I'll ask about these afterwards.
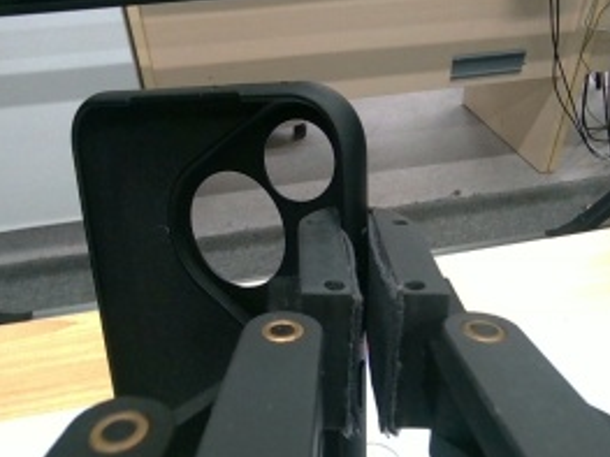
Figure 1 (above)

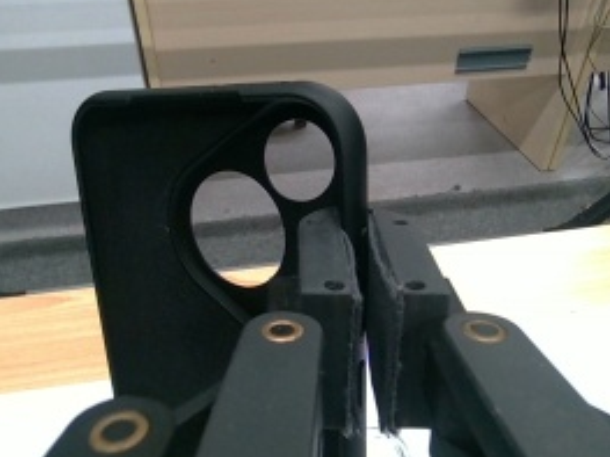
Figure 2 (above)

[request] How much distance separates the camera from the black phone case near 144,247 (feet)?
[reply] 0.5 feet.
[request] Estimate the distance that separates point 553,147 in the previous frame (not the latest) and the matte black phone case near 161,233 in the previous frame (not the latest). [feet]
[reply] I get 5.5 feet.
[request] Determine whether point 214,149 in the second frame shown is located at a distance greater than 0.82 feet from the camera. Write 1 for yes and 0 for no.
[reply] 0
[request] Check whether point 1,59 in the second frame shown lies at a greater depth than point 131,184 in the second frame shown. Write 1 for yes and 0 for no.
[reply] 1
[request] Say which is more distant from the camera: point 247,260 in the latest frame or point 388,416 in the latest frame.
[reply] I think point 247,260 in the latest frame.
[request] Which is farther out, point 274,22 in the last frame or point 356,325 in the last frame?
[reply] I'd go with point 274,22 in the last frame.
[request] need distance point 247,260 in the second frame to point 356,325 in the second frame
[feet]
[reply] approx 4.2 feet
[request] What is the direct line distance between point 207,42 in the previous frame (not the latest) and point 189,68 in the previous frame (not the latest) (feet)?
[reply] About 0.3 feet.
